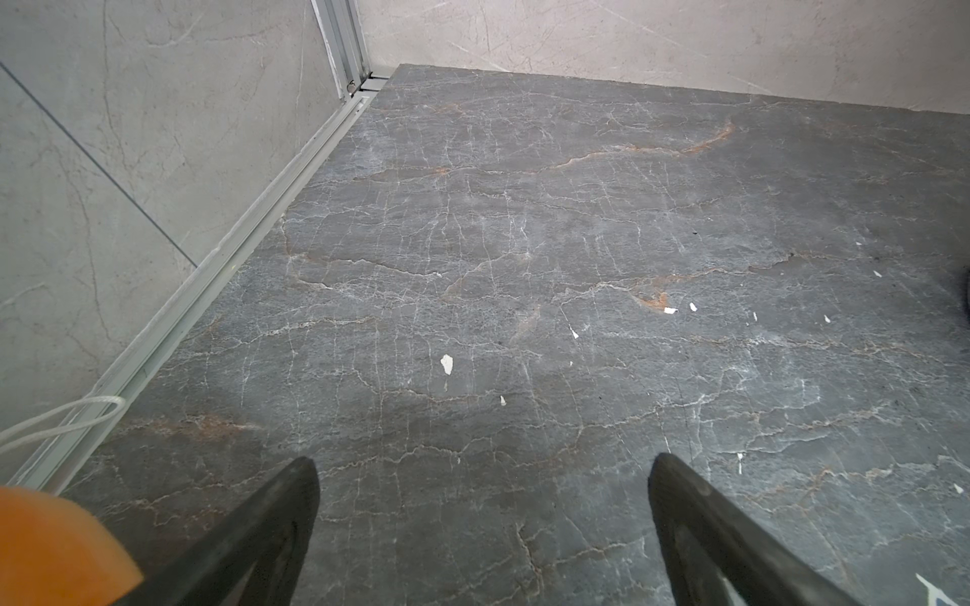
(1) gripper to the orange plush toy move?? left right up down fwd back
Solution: The move that takes the tool tip to the orange plush toy, in its own frame, is 10.3 cm to the left, 1.0 cm down and 1.4 cm back.
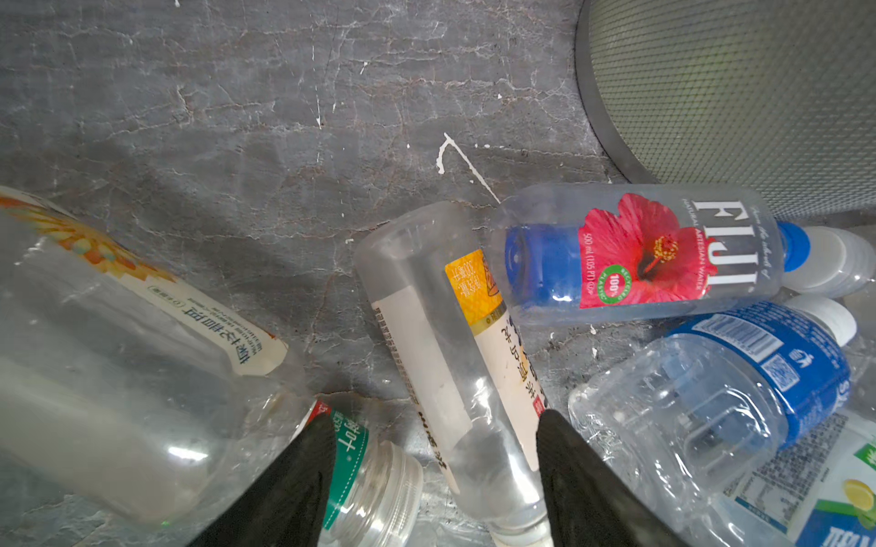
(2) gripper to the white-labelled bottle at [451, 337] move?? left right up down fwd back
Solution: The move that takes the tool tip to the white-labelled bottle at [451, 337], in its own frame, is 0.6 cm to the right, 0.7 cm up and 3.6 cm forward.
